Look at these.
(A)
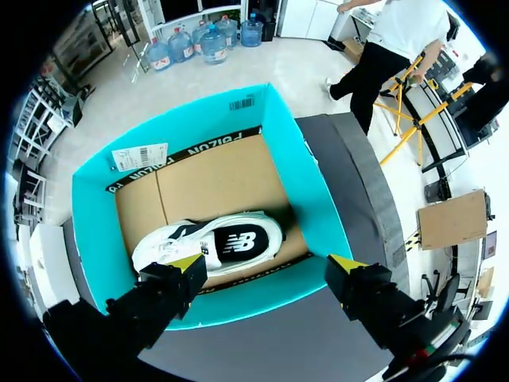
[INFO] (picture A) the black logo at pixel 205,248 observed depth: 21 cm
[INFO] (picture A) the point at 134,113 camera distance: 115 cm
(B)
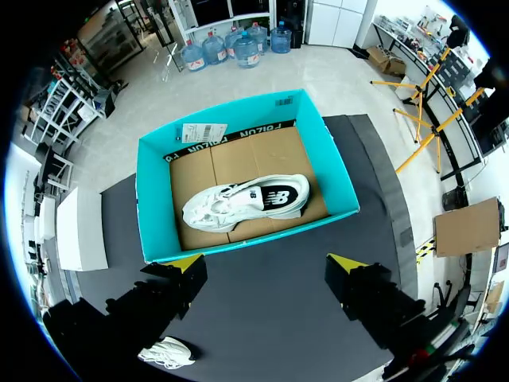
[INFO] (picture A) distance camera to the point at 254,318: 28 cm
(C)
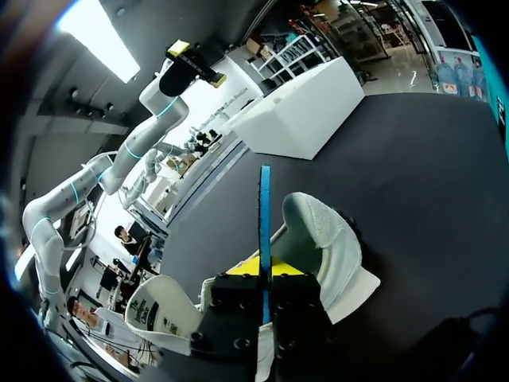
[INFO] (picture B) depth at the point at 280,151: 44 cm
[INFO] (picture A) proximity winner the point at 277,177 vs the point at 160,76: the point at 277,177
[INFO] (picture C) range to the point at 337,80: 31 cm
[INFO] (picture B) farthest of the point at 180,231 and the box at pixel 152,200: the point at 180,231
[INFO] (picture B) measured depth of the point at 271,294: 36 cm
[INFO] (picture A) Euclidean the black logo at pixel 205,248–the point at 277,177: 20 cm
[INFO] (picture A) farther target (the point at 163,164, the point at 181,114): the point at 163,164
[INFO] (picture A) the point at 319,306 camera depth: 30 cm
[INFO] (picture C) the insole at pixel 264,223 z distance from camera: 10 cm
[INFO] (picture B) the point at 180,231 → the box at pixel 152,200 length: 12 cm
